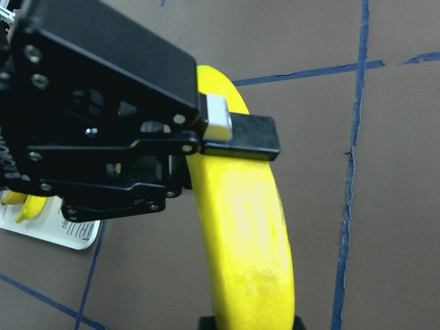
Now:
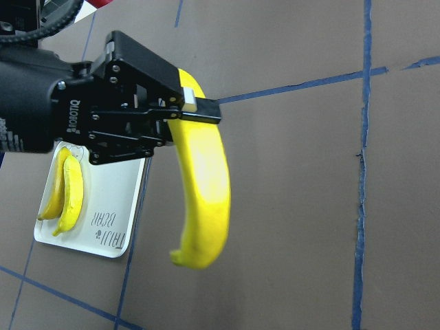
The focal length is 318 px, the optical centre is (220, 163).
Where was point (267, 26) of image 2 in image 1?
[258, 10]
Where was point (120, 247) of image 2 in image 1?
[87, 239]
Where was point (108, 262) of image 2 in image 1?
[73, 254]
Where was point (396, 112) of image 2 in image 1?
[390, 109]
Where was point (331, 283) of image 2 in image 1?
[310, 289]
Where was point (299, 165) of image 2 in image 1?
[284, 160]
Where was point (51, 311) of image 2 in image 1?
[10, 303]
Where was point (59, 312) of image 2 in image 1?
[18, 305]
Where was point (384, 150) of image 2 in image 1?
[375, 150]
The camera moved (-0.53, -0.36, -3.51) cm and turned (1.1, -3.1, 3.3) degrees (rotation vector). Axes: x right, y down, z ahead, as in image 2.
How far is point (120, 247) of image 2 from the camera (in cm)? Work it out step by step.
In image 1: (87, 239)
Lens distortion: small
Without the rotation = (87, 239) rotated by (-1.1, 3.1, -3.3) degrees = (111, 251)
Parallax in x = 111 - 120 = -9 px, too small to triangulate
Depth by eye ≈ 60.8 cm
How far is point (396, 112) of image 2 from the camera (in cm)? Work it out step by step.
In image 1: (390, 109)
Lens distortion: small
Without the rotation = (390, 109) rotated by (-1.1, 3.1, -3.3) degrees = (409, 103)
Parallax in x = 409 - 396 = 13 px
Pixels from centre = 409 - 220 = 189 px
Depth = (focal length * move right - pixels from centre * move ahead) / parallax = (318 * (-0.53) - 189 * (-3.51)) / 13 = (-168.54 - (-663.39)) / 13 = 494.85 / 13 = 38.1 cm
